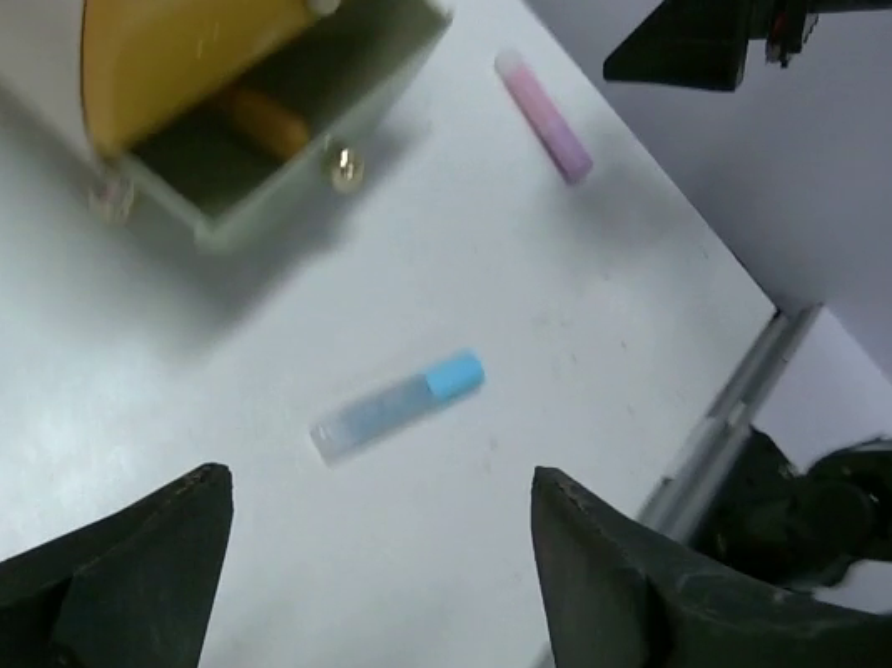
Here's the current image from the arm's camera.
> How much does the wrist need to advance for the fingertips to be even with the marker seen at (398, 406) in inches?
6.3
